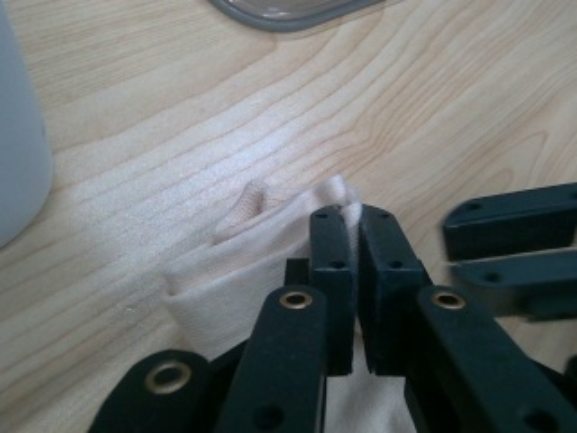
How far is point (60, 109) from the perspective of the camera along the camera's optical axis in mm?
142

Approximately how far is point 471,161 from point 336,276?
0.479ft

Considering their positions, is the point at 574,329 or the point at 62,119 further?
the point at 574,329

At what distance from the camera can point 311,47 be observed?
0.193 m

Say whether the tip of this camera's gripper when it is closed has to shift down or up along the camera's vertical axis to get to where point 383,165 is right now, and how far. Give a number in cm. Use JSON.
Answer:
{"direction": "up", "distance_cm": 3.0}

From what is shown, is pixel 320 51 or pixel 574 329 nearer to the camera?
pixel 574 329

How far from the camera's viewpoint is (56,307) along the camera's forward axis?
11.4 cm

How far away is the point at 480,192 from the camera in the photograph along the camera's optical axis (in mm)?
182

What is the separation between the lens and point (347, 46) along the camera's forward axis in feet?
0.660

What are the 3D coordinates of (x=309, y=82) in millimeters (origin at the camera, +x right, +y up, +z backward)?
(10, 63, -182)

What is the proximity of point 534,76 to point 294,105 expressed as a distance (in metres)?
0.176

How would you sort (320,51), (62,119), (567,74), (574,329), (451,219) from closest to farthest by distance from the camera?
(451,219) → (62,119) → (574,329) → (320,51) → (567,74)

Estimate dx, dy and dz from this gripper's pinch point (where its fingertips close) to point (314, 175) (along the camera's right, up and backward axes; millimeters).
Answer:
(-5, 24, -46)

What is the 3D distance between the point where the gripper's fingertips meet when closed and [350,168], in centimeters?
6.1

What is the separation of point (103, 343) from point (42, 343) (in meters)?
0.015

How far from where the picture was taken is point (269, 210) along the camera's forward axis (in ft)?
0.405

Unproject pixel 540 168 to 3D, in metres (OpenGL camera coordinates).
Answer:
(0.136, 0.026, -0.203)

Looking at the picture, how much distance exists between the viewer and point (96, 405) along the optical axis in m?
0.107

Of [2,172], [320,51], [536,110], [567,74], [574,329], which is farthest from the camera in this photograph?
[567,74]

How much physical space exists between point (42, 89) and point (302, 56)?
0.109 m

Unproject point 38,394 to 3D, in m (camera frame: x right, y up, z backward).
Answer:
(-0.065, -0.046, -0.105)

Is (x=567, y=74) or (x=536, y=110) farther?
(x=567, y=74)

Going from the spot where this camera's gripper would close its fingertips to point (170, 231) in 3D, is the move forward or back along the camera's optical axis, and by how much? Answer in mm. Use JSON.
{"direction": "forward", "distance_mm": 20}

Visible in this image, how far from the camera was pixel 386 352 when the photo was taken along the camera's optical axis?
70 millimetres

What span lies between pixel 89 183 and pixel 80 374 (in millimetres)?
60

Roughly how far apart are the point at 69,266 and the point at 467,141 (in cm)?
18.3

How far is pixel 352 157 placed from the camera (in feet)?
0.555
